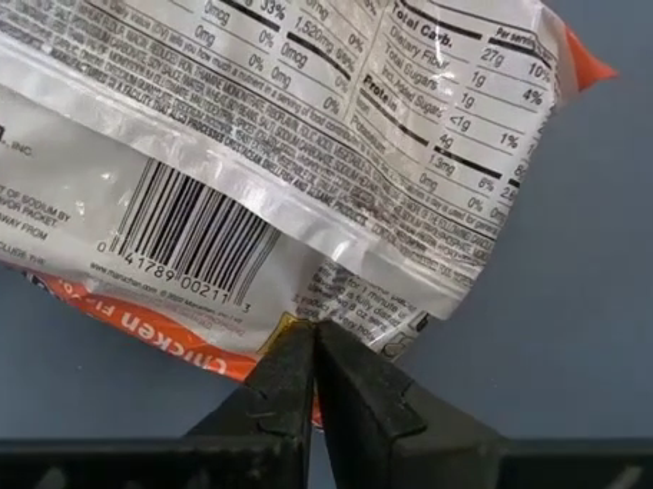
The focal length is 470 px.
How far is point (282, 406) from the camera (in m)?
0.066
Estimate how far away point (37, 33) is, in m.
0.080
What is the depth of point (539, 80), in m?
0.097
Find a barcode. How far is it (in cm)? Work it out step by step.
Pixel: (189, 229)
Edges: (130, 204), (262, 263)
Apparent span = √((262 − 130)² + (263 − 204)²) = 145 px
Real span ≈ 2.9 cm
Distance = focal length × real span / apparent span = 470 × 2.9 / 145 = 9.4 cm
